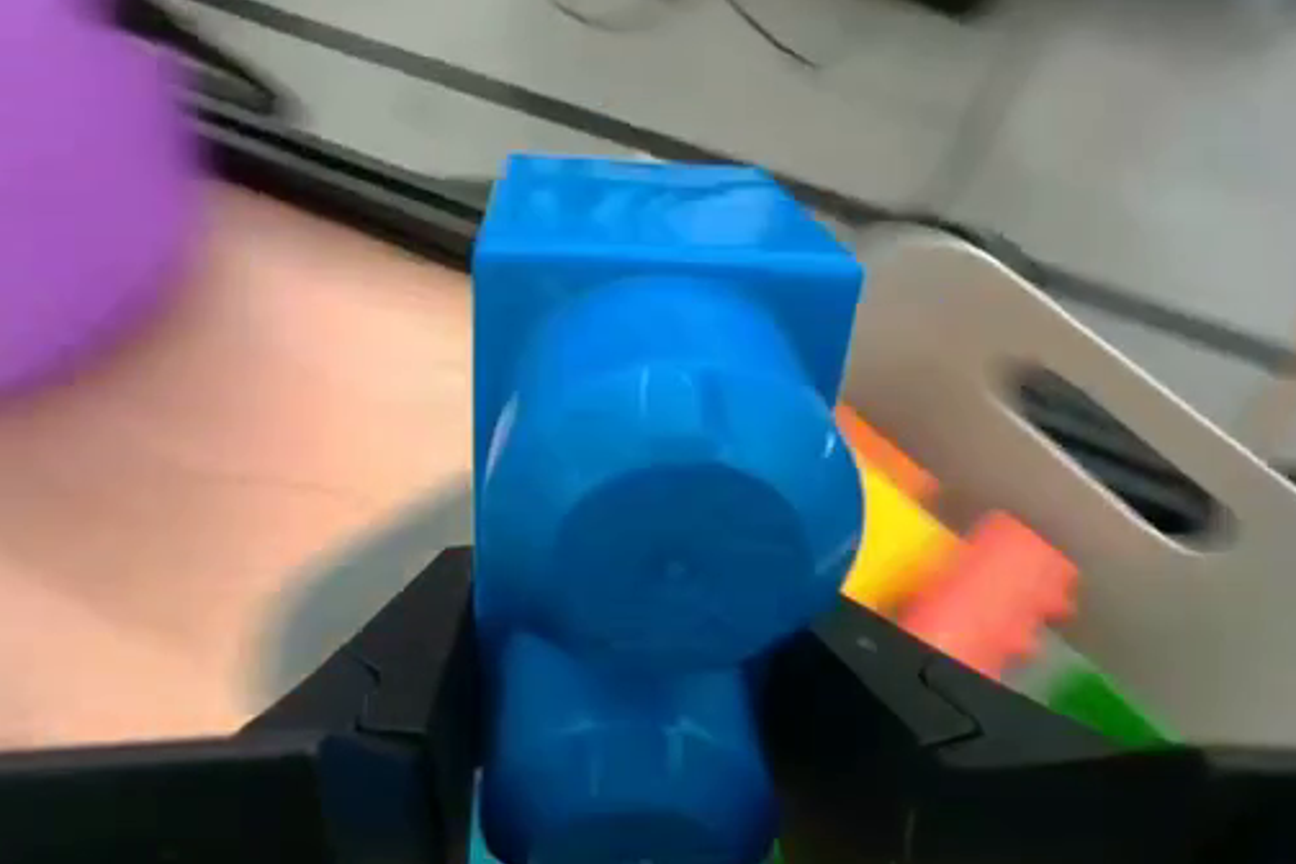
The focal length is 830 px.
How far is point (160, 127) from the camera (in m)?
0.237
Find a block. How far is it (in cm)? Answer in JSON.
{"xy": [662, 492], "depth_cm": 6.1}
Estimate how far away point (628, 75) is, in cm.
167.1
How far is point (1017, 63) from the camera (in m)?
1.743
